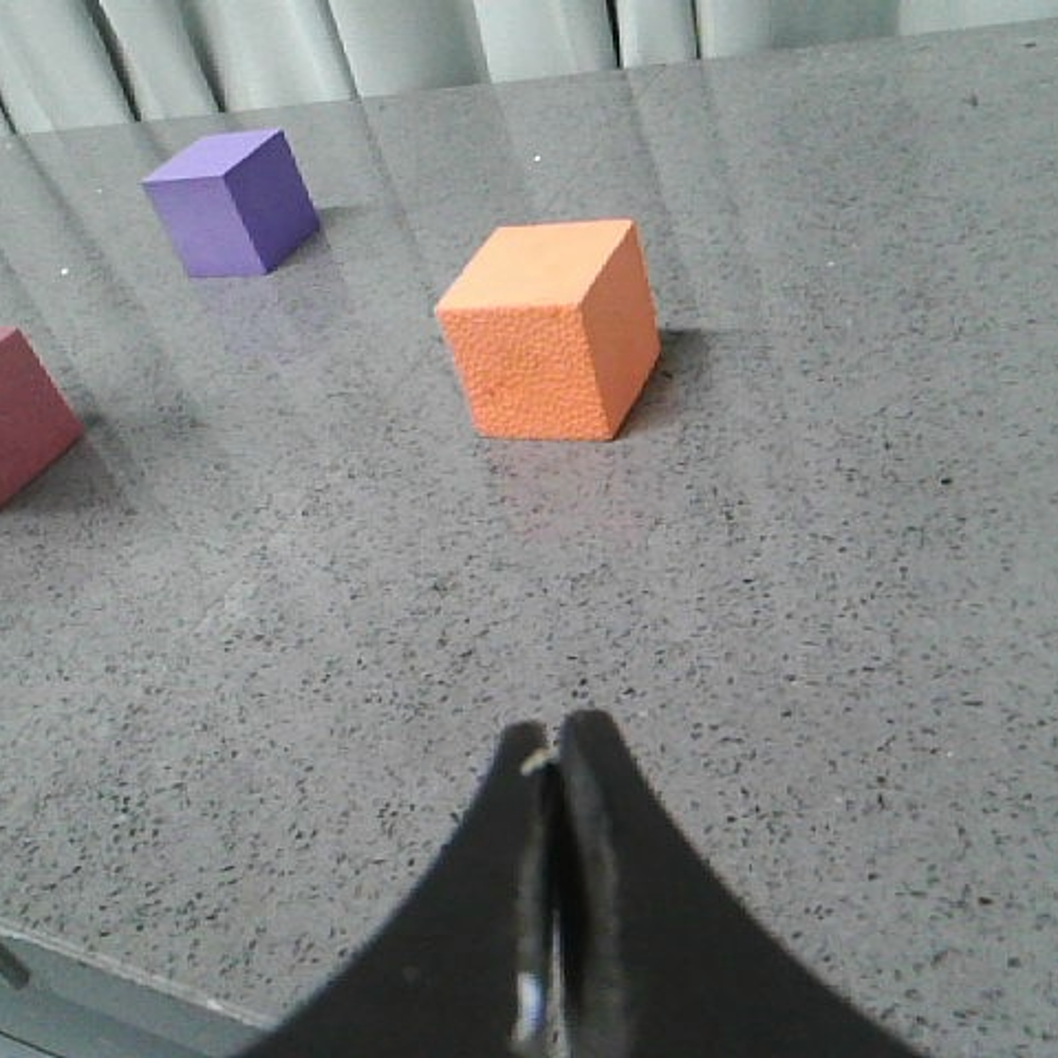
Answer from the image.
The purple cube at 230,197 — how wide is it in reality? Give it in centimetres.
=> ~7.9 centimetres.
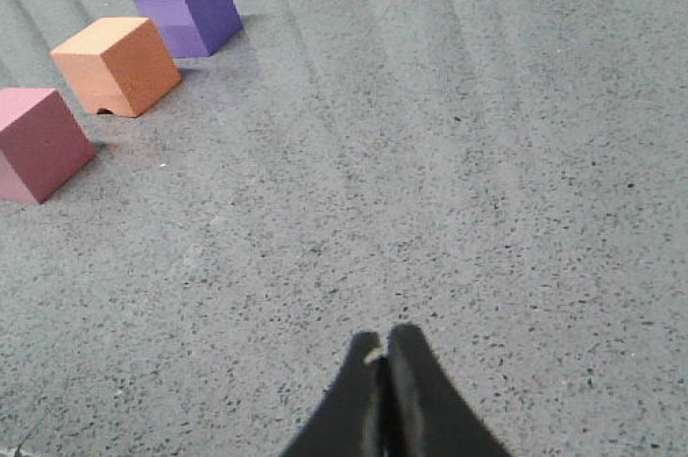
The orange block at 117,65 — how wide is it in reality? Give it in centimetres.
=> ~8.1 centimetres.
